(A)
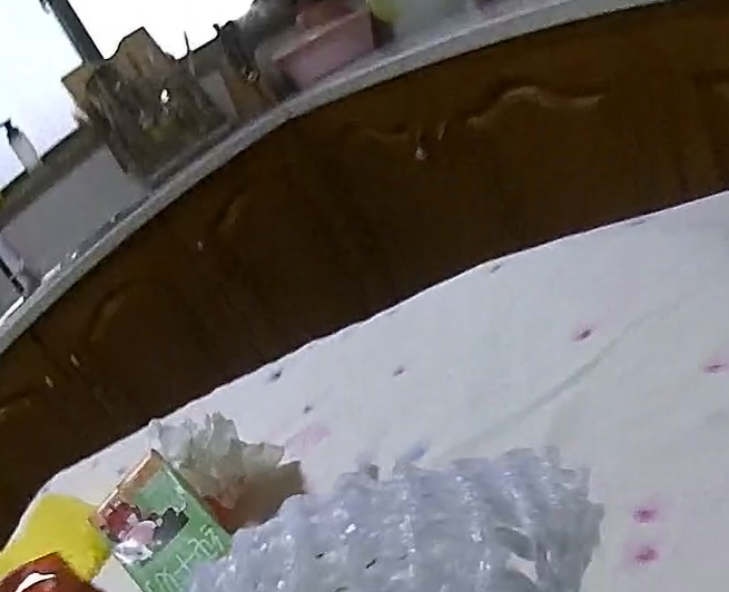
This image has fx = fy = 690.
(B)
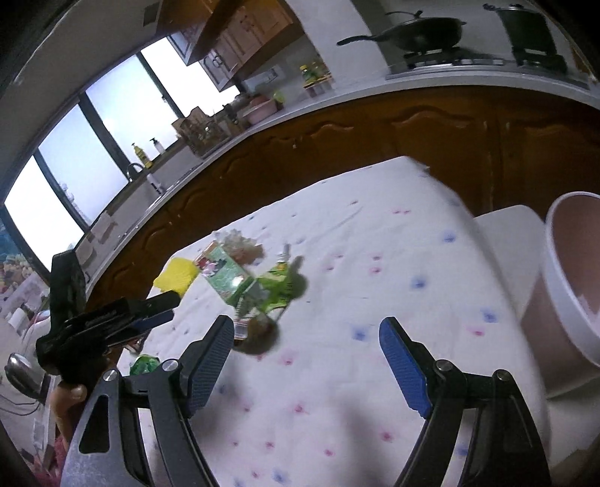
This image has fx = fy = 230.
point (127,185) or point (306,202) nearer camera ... point (306,202)
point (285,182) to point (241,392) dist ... 4.6 ft
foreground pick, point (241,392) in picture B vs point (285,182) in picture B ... point (241,392) in picture B
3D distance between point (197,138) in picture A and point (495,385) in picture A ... 5.3 ft
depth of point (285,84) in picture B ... 4.7 ft
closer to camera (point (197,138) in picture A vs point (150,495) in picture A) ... point (150,495) in picture A
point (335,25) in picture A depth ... 6.0 ft
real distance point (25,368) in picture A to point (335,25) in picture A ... 3.9 ft
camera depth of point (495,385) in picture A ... 1.1 ft
